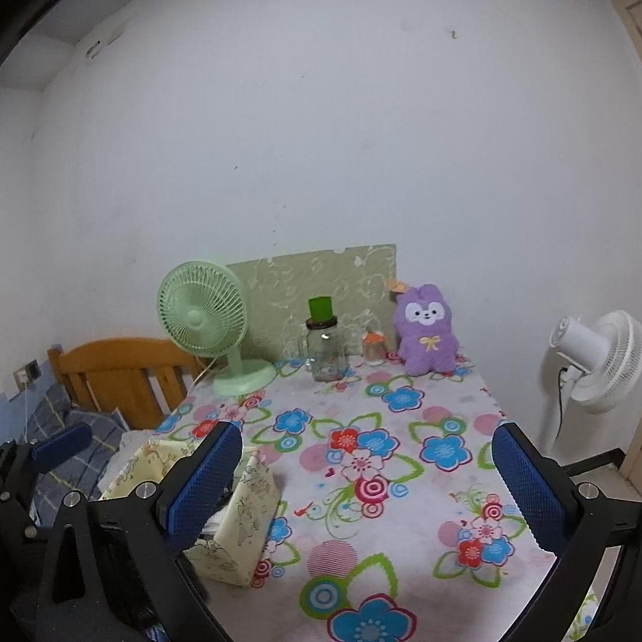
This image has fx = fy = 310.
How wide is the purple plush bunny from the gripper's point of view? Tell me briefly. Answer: About 13.2 centimetres.
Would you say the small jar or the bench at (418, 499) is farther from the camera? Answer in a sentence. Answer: That would be the small jar.
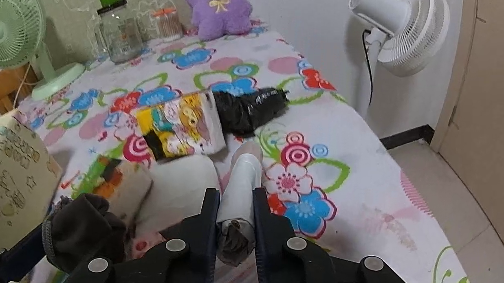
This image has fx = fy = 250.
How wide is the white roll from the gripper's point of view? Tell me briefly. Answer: About 1.5 centimetres.
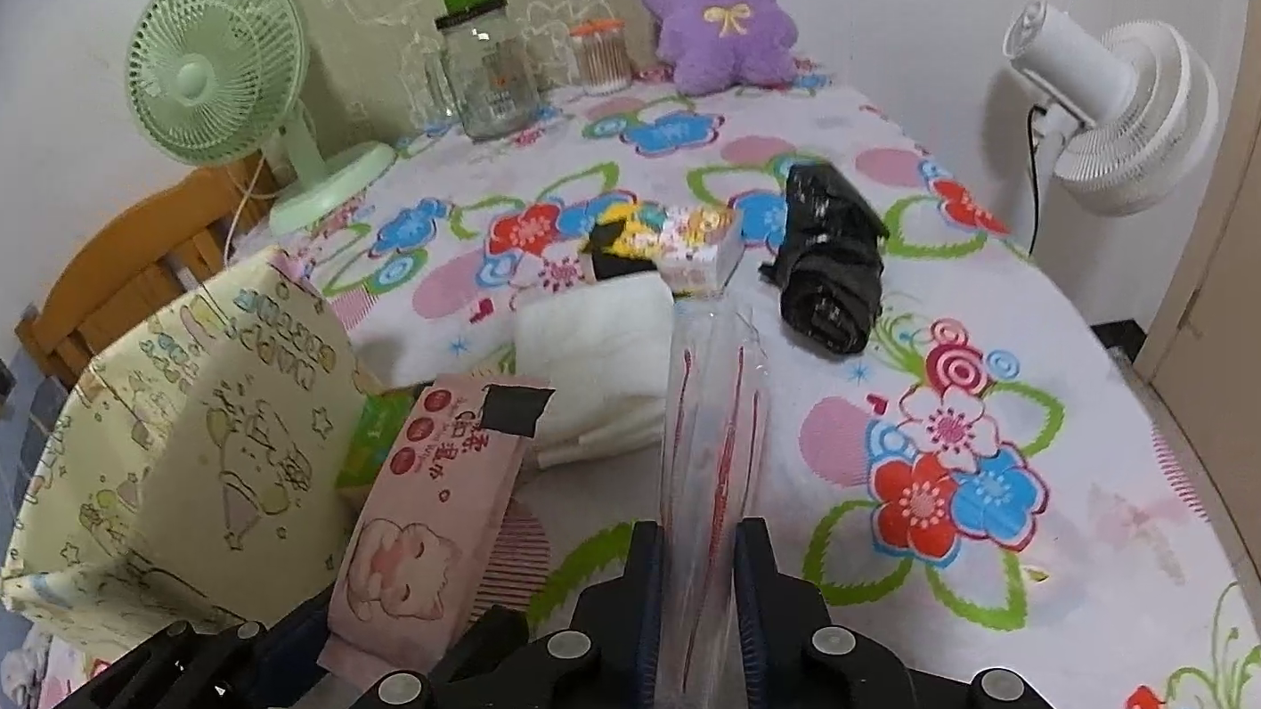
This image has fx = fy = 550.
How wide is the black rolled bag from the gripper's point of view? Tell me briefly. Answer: About 4.8 centimetres.
